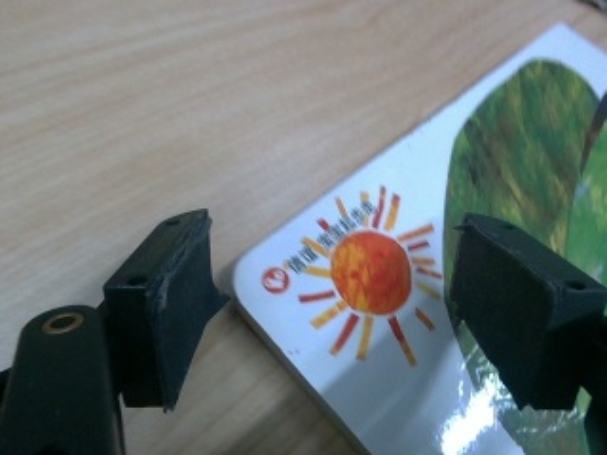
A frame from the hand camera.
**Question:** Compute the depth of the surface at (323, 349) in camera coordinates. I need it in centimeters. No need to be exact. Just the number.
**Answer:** 10

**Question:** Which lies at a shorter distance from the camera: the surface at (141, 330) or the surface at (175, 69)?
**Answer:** surface at (141, 330)

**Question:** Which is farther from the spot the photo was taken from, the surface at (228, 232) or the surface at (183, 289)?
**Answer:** surface at (228, 232)

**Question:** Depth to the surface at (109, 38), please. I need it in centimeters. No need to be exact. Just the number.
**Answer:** 15

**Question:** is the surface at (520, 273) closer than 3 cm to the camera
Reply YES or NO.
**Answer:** NO

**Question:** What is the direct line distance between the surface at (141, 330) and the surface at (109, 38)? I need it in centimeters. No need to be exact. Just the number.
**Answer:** 12

